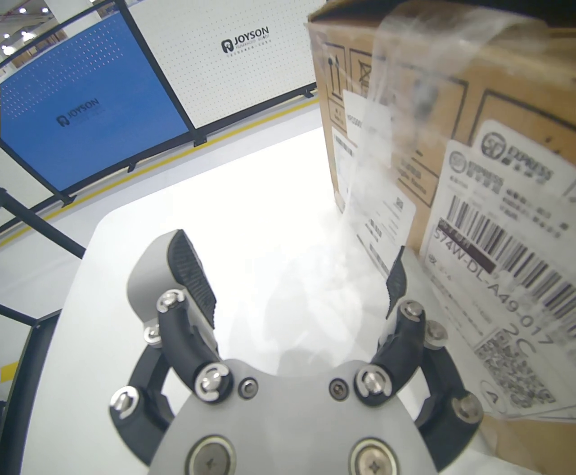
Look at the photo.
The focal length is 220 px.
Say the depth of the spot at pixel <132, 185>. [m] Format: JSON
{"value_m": 1.83}
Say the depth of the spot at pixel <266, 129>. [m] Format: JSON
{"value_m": 1.89}
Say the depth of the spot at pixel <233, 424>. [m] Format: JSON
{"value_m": 0.05}
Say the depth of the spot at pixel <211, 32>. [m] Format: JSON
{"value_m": 1.53}
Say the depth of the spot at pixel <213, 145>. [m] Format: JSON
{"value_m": 1.93}
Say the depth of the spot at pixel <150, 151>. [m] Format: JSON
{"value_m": 1.97}
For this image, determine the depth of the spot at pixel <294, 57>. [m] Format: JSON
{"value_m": 1.82}
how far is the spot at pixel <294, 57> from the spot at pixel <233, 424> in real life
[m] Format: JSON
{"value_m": 2.41}
